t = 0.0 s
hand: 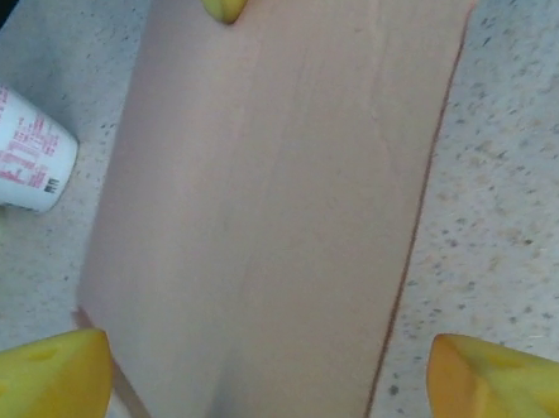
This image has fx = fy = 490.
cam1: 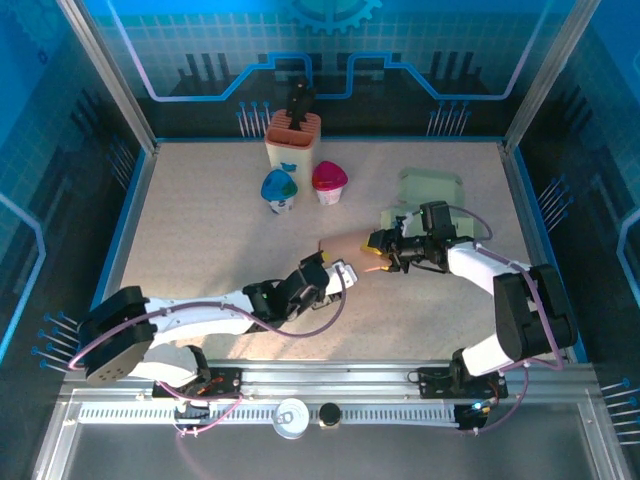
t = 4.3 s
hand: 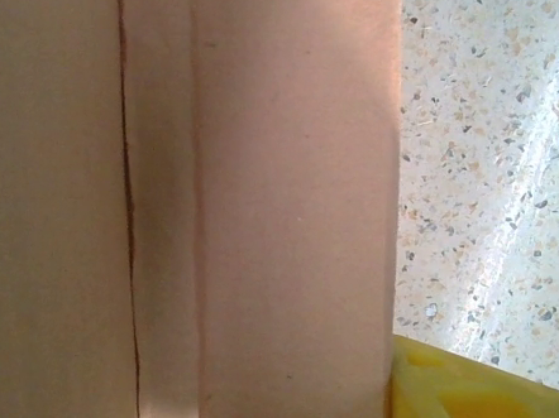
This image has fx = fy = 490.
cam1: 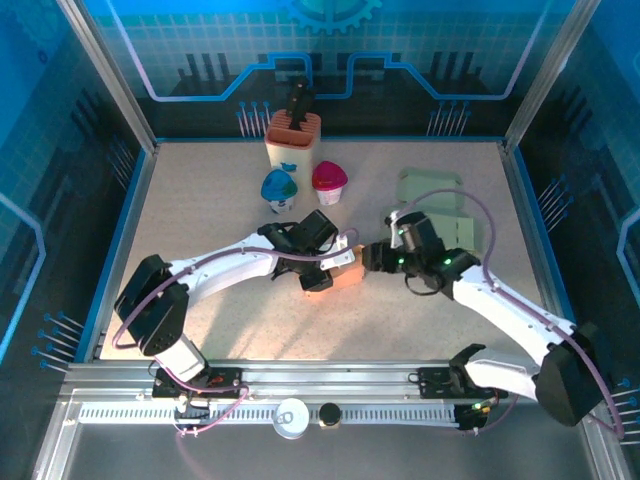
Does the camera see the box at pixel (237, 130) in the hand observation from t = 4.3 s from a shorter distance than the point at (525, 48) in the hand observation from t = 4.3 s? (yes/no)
yes

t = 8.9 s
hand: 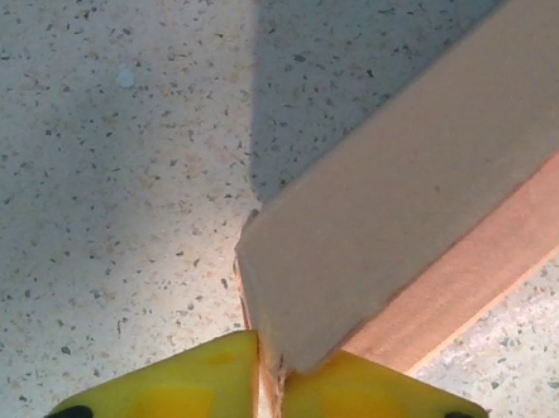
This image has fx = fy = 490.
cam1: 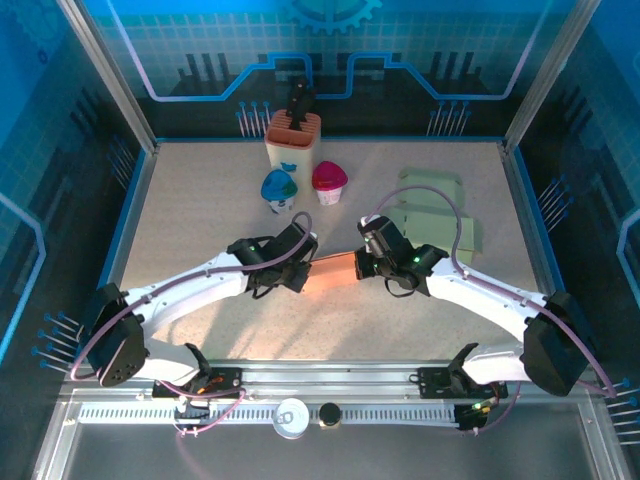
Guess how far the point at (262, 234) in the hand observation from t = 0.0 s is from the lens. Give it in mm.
99

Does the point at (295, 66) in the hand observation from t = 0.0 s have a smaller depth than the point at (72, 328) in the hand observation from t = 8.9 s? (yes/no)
yes

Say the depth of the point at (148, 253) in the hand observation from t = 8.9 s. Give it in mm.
204

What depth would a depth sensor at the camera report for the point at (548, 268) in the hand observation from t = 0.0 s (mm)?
184

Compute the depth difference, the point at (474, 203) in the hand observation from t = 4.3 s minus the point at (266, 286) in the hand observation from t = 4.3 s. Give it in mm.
101

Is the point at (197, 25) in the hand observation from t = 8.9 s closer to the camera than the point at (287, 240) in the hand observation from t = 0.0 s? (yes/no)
no

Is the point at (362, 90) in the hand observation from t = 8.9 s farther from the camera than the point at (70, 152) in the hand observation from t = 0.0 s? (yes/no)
no

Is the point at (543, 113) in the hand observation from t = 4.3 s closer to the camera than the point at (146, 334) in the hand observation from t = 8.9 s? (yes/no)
yes

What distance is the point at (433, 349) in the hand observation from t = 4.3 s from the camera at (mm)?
85

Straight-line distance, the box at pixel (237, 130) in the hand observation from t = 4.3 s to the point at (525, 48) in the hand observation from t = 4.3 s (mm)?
137

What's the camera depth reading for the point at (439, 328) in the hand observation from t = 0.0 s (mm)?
196

